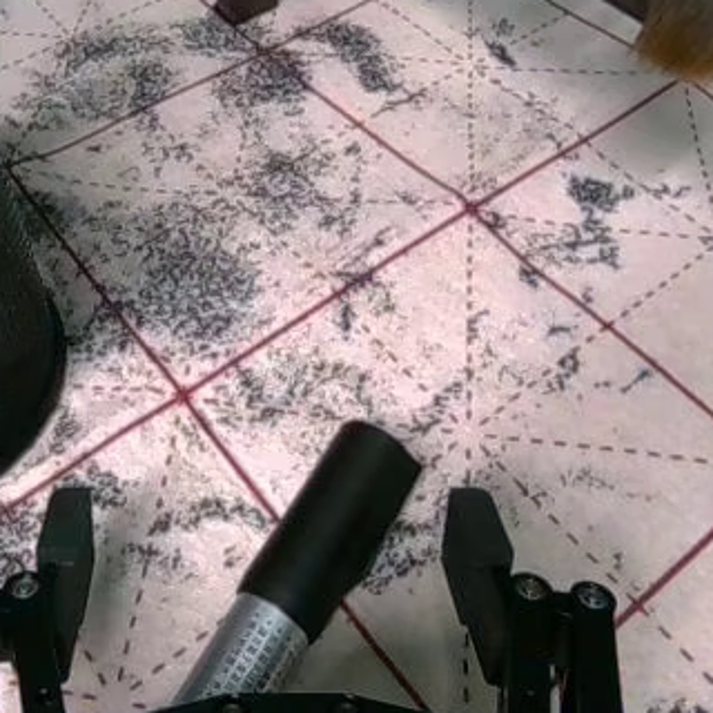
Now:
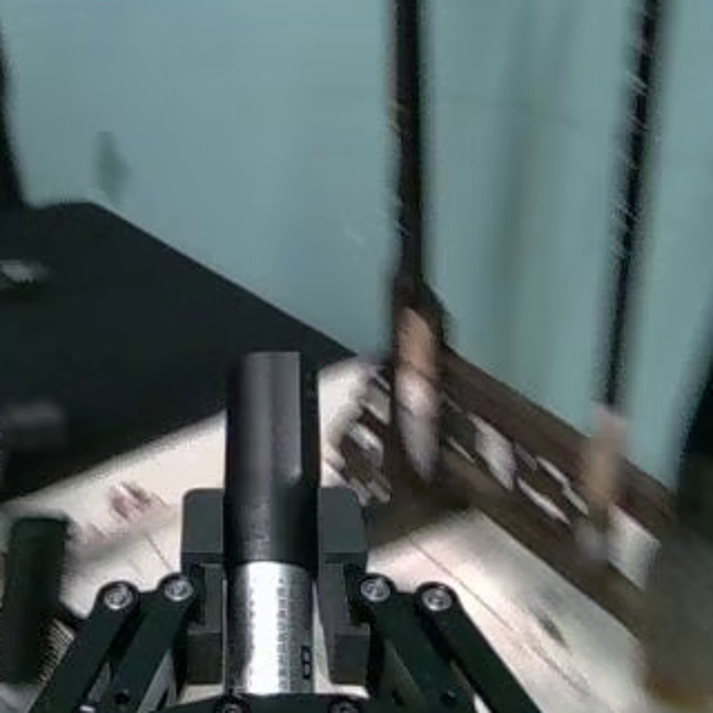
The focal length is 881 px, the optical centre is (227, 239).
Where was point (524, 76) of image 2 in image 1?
out of view
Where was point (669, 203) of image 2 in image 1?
out of view
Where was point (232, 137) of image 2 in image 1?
out of view
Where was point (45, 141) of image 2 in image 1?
out of view
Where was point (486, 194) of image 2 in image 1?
out of view
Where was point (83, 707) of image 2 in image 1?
on the gripper
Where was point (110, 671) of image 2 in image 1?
on the gripper
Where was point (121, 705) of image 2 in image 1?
on the gripper
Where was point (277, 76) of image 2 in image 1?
out of view
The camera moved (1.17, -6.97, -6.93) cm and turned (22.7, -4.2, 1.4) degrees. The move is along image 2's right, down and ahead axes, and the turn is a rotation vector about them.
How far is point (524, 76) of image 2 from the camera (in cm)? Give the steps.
Match in image 1: out of view, so can't triangulate
Estimated depth ~ 39.5 cm
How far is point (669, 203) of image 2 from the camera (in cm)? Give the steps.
Match in image 1: out of view, so can't triangulate
Estimated depth ~ 35.6 cm
